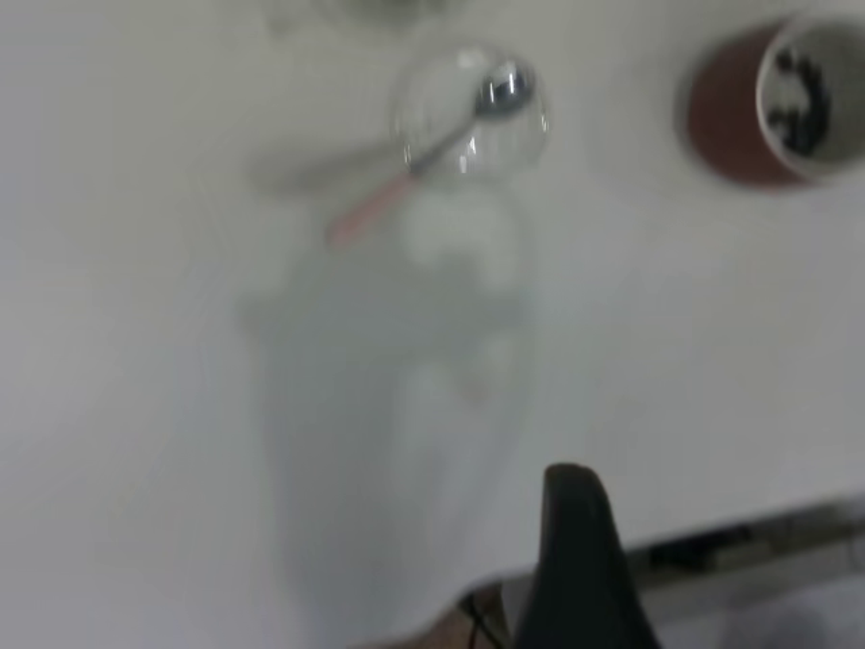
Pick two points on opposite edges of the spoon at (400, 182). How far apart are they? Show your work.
Physical size: about 15.0 cm
Opposite edges: (329, 245), (529, 70)
Size in pixels = sqrt((529 - 329)^2 + (245 - 70)^2) = 266 px
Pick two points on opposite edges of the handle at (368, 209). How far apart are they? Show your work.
Physical size: about 6.3 cm
Opposite edges: (328, 244), (411, 173)
Size in pixels = sqrt((411 - 328)^2 + (244 - 173)^2) = 109 px
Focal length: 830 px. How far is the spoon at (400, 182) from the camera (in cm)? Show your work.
Depth = focal length * physical size / size in pixels = 830 * 15.0 / 266 = 46.8 cm
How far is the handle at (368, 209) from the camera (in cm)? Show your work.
Depth = focal length * physical size / size in pixels = 830 * 6.3 / 109 = 48.0 cm
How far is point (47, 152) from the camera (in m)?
0.46
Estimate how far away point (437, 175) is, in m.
0.47
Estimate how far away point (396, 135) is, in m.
0.47
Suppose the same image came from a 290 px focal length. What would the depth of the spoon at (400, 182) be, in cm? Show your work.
Depth = focal length * physical size / size in pixels = 290 * 15.0 / 266 = 16.4 cm
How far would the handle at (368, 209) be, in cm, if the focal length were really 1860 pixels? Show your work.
Depth = focal length * physical size / size in pixels = 1860 * 6.3 / 109 = 107.5 cm
